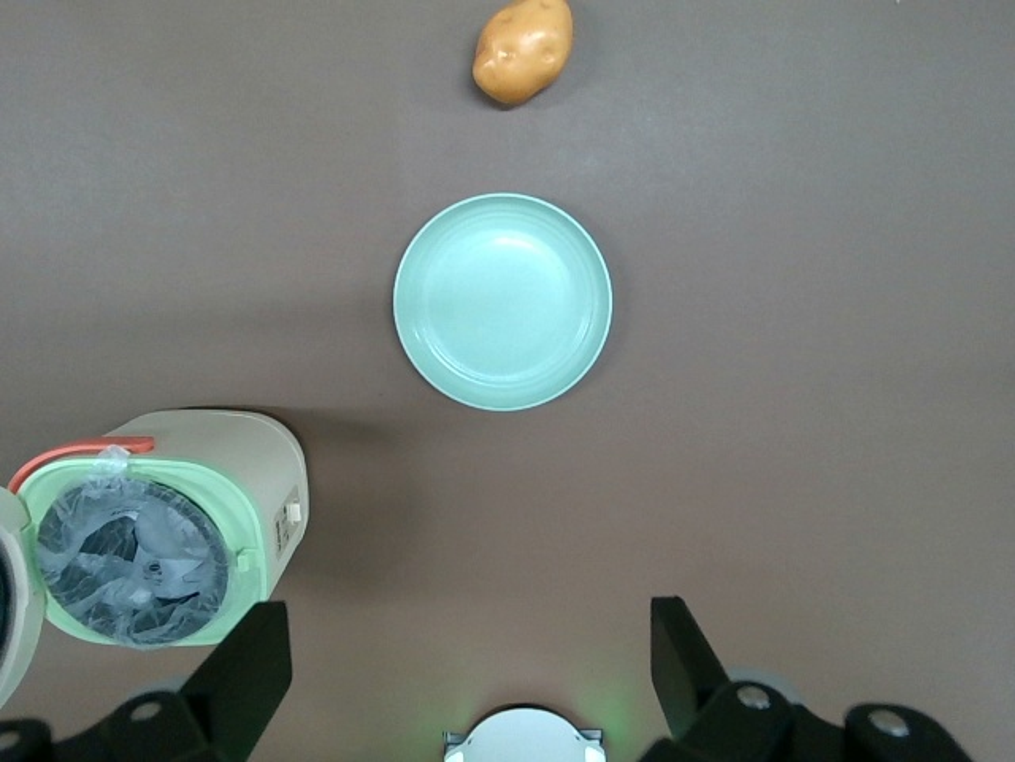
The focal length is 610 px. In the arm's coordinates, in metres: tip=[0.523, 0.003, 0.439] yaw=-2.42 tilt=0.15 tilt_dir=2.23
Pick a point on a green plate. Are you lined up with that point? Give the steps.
Green plate: pixel (501, 284)
Spot straight below the gripper: (509, 311)
Gap right in the picture ≈ -0.006 m
Gap up in the picture ≈ 0.025 m
Picture right, in the arm's axes = (cos(yaw), sin(yaw)) = (cos(-2.42), sin(-2.42)) = (-0.751, -0.661)
Picture up, in the arm's axes = (-sin(yaw), cos(yaw)) = (0.661, -0.751)
Move = gap right × picture right + gap up × picture up = -0.006 × (-0.751, -0.661) + 0.025 × (0.661, -0.751) = (0.021, -0.015) m
Target = tip + move = (0.523, 0.003) + (0.021, -0.015) = (0.544, -0.012) m
Length of the move = √(0.021² + (-0.015)²) = 0.026 m
Lined up (within 0.02 m)? 0.026 ≥ 0.02, so no
